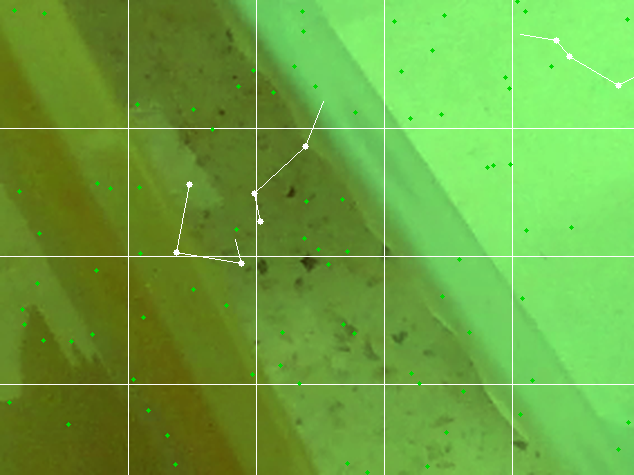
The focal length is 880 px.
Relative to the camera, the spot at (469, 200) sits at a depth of 139 mm.
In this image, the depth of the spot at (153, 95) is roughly 137 mm.
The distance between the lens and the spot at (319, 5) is 136 mm.
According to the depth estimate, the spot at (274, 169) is 140 mm from the camera.
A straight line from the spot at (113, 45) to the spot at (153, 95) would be 9 mm long.
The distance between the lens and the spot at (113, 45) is 137 mm.
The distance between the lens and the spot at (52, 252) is 121 mm.
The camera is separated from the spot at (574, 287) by 141 mm.
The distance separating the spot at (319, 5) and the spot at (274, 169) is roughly 25 mm.
